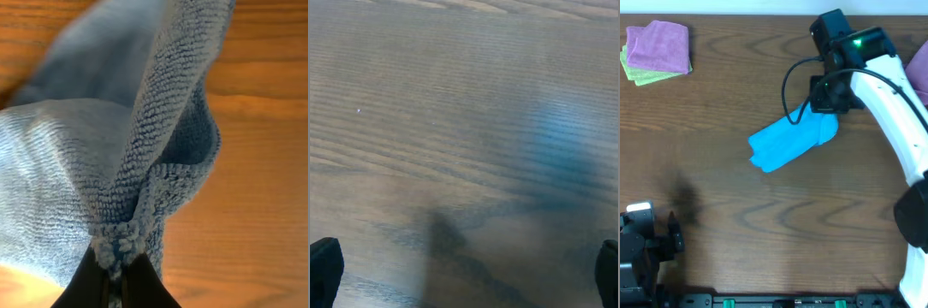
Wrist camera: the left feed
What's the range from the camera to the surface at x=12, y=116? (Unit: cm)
21.0 cm

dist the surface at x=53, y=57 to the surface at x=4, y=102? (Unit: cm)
5.8 cm

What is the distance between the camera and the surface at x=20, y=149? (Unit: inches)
8.5 in

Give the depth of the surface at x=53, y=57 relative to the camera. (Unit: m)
0.214 m

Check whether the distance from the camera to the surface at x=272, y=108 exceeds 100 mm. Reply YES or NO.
YES

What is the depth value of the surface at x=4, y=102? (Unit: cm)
22.0 cm

